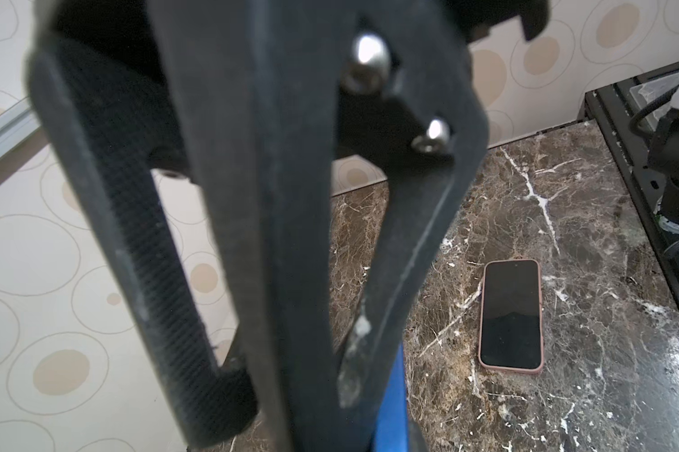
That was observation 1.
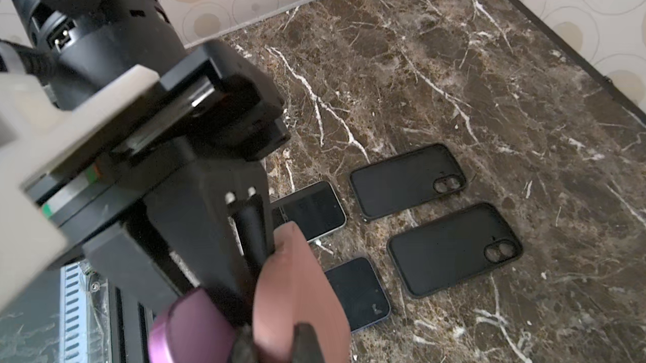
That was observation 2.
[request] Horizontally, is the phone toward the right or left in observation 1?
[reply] right
